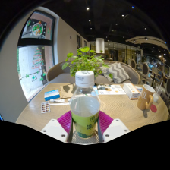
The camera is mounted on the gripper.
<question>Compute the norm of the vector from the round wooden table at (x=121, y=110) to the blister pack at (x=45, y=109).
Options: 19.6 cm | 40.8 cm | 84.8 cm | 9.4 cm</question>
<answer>40.8 cm</answer>
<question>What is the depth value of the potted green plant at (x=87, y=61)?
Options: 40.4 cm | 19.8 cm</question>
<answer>40.4 cm</answer>
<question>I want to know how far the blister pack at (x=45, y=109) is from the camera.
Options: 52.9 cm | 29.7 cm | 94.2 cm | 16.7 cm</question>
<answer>29.7 cm</answer>
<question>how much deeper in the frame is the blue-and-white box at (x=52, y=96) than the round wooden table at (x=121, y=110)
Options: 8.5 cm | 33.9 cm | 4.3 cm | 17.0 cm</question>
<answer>8.5 cm</answer>
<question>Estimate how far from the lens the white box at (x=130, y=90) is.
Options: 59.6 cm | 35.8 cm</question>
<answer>35.8 cm</answer>
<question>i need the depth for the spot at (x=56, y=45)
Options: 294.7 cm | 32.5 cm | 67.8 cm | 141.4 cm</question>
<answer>141.4 cm</answer>
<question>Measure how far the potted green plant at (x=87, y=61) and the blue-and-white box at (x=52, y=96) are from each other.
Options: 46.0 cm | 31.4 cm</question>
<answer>31.4 cm</answer>
